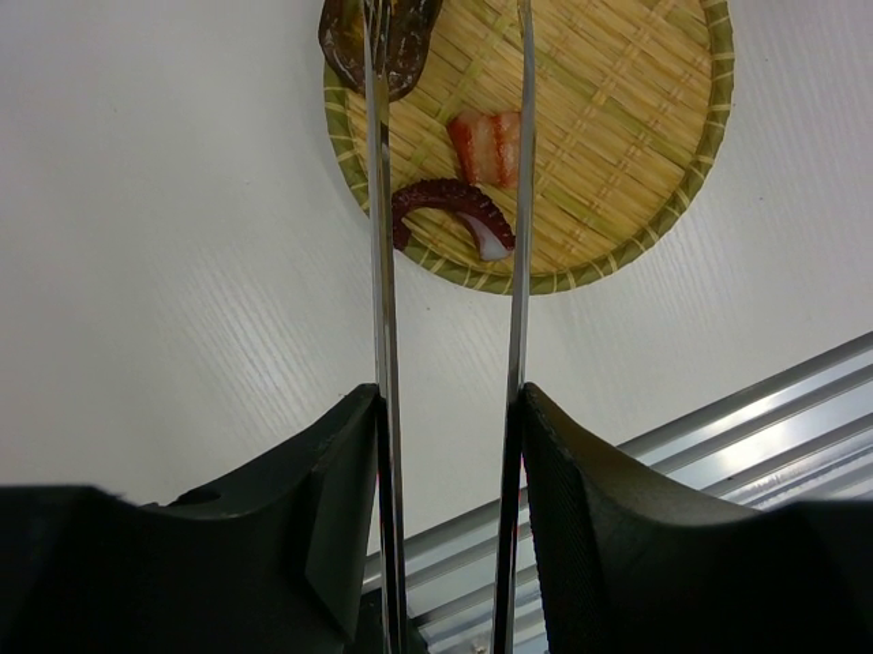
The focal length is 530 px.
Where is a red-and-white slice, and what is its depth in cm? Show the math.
Pixel: (483, 139)
Edges: (480, 183), (484, 115)
Size in the image = sqrt((484 - 480)^2 + (183 - 115)^2) = 68 px
True size ≈ 2.9 cm
Distance from the camera = focal length * true size / size in the image = 530 * 2.9 / 68 = 22.6 cm
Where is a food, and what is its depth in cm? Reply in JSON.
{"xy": [453, 196], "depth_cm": 23.6}
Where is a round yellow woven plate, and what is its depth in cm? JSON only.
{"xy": [634, 74], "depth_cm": 23.8}
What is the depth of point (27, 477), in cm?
29.6
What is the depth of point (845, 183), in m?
0.267
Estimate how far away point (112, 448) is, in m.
0.292
